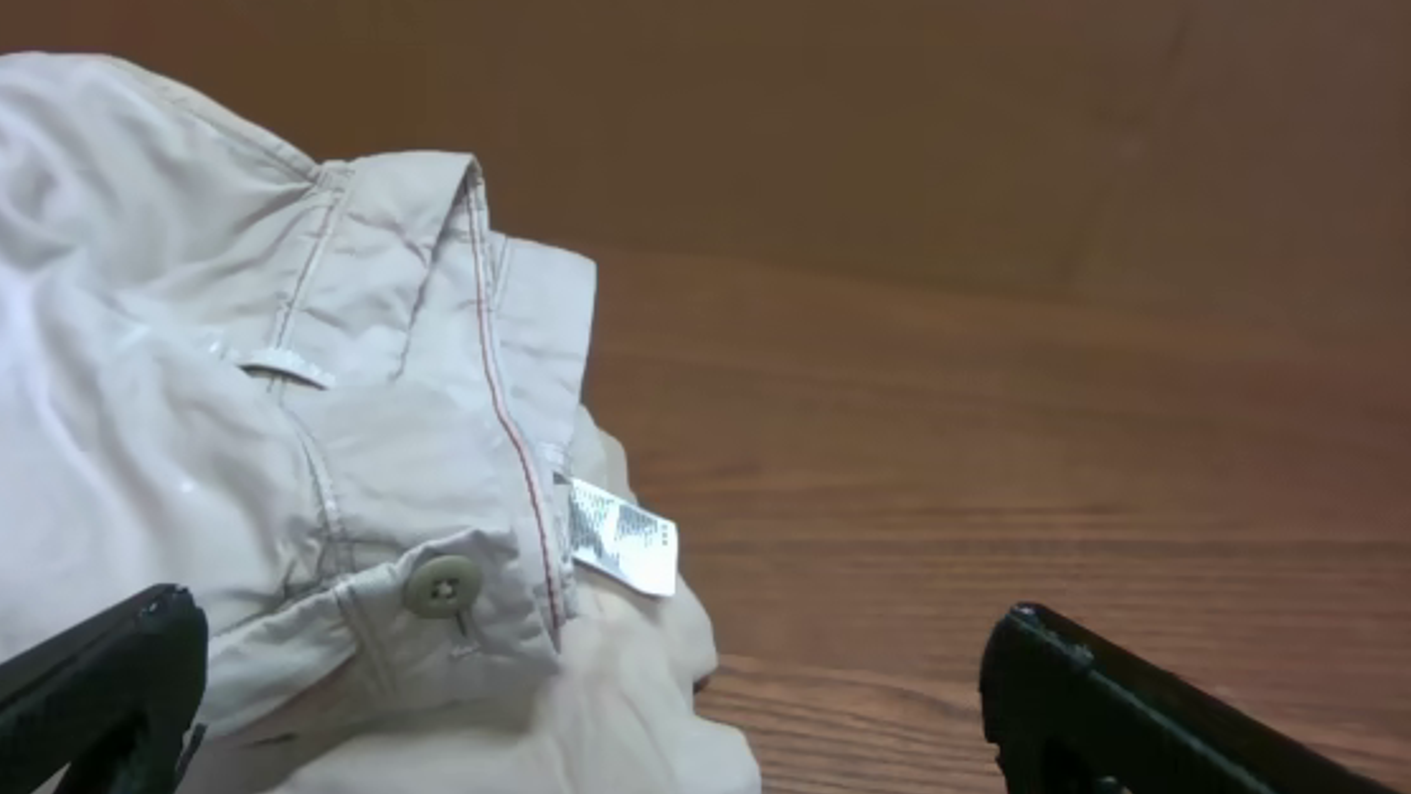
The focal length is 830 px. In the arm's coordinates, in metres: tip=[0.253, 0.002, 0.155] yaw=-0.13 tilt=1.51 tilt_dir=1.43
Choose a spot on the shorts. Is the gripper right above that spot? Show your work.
Shorts: at (120, 414)
Going straight down, the gripper lands: below the image
Gap right in the image ≈ -0.107 m
Gap up in the image ≈ 0.094 m
Image right, in the arm's axes = (cos(yaw), sin(yaw)) = (cos(-0.13), sin(-0.13)) = (0.992, -0.130)
Image up, in the arm's axes = (-sin(yaw), cos(yaw)) = (0.130, 0.992)
Move = gap right × image right + gap up × image up = -0.107 × (0.992, -0.130) + 0.094 × (0.130, 0.992) = (-0.094, 0.107) m
New position = tip + move = (0.253, 0.002) + (-0.094, 0.107) = (0.159, 0.109) m
Distance to move = √((-0.094)² + 0.107²) = 0.142 m
Lined up (within 0.02 m)? 0.142 ≥ 0.02, so no
